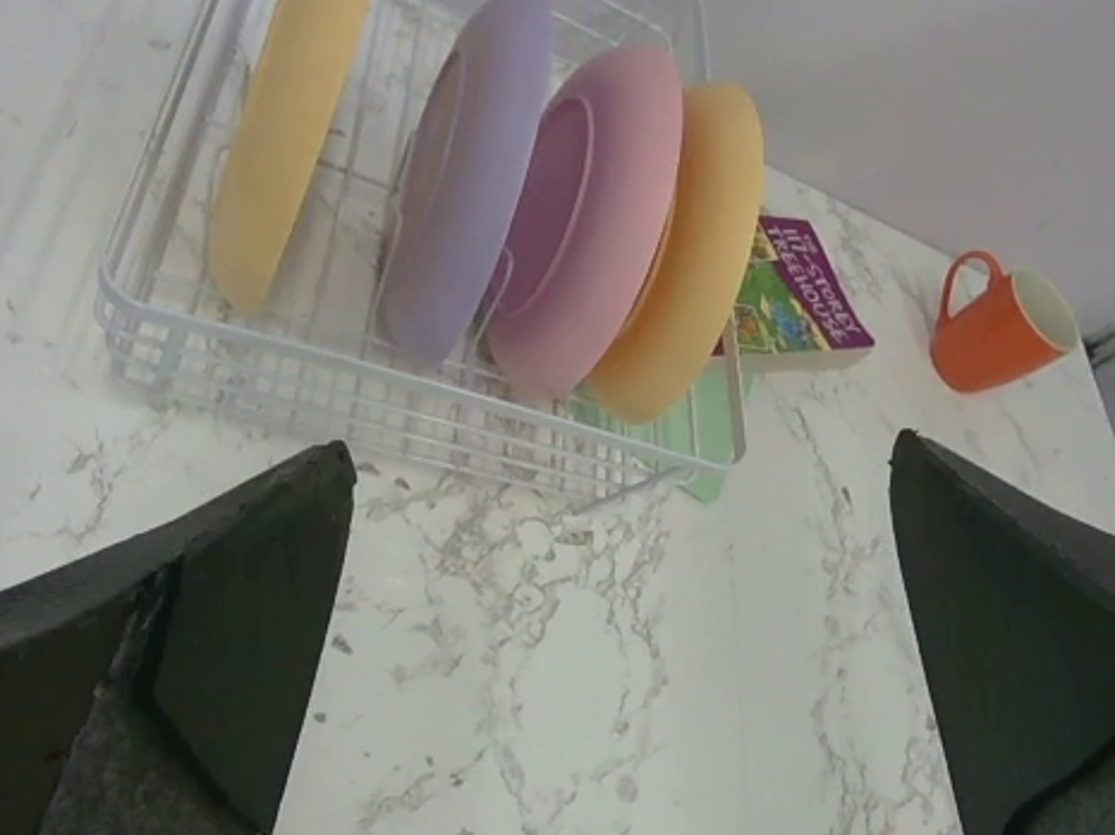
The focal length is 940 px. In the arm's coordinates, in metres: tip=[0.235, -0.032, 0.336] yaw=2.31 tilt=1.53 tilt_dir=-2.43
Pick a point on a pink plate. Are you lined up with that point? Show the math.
Pink plate: pixel (589, 223)
Spot straight below the gripper: (194, 805)
Offset right in the image: about 0.080 m
Offset up in the image: about 0.222 m
Image right, in the arm's axes = (cos(yaw), sin(yaw)) = (cos(2.31), sin(2.31)) = (-0.674, 0.739)
Image up, in the arm's axes = (-sin(yaw), cos(yaw)) = (-0.739, -0.674)
Move = offset right * image right + offset up * image up = 0.080 * (-0.674, 0.739) + 0.222 * (-0.739, -0.674) = (-0.218, -0.091) m
Target = tip + move = (0.235, -0.032) + (-0.218, -0.091) = (0.017, -0.123) m
Distance to move = sqrt((-0.218)^2 + (-0.091)^2) = 0.236 m
Lined up (within 0.02 m)? 0.236 >= 0.02, so no
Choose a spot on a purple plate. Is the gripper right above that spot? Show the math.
Purple plate: pixel (472, 149)
Spot straight below the gripper: (194, 805)
Offset right in the image: about 0.016 m
Offset up in the image: about 0.222 m
Image right, in the arm's axes = (cos(yaw), sin(yaw)) = (cos(2.31), sin(2.31)) = (-0.674, 0.739)
Image up, in the arm's axes = (-sin(yaw), cos(yaw)) = (-0.739, -0.674)
Move = offset right * image right + offset up * image up = 0.016 * (-0.674, 0.739) + 0.222 * (-0.739, -0.674) = (-0.175, -0.138) m
Target = tip + move = (0.235, -0.032) + (-0.175, -0.138) = (0.060, -0.170) m
Distance to move = sqrt((-0.175)^2 + (-0.138)^2) = 0.223 m
Lined up (within 0.02 m)? 0.223 >= 0.02, so no
